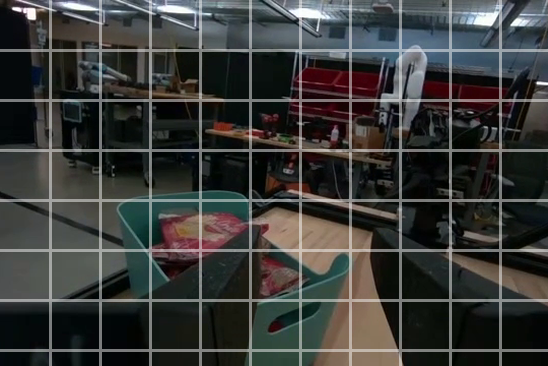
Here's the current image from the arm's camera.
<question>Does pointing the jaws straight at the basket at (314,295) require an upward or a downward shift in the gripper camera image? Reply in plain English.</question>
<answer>In the camera picture, the vertical way to aim at the basket at (314,295) is down.</answer>
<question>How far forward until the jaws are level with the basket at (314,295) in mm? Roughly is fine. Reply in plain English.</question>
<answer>In the pointing direction, the distance still to close between the jaws and the basket at (314,295) is 133 mm.</answer>
